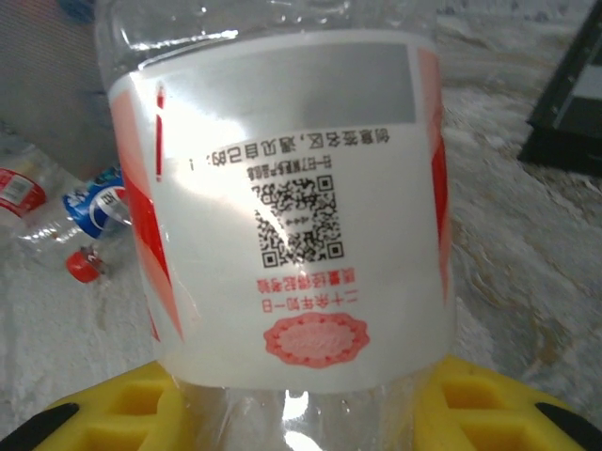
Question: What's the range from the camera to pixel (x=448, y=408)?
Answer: 0.062 meters

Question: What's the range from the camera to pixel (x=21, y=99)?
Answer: 0.286 meters

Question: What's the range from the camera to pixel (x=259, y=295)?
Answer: 0.060 meters

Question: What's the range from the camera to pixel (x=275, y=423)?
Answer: 0.062 meters

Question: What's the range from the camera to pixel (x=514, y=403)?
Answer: 0.062 meters

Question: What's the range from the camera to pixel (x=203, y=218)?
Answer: 0.061 meters

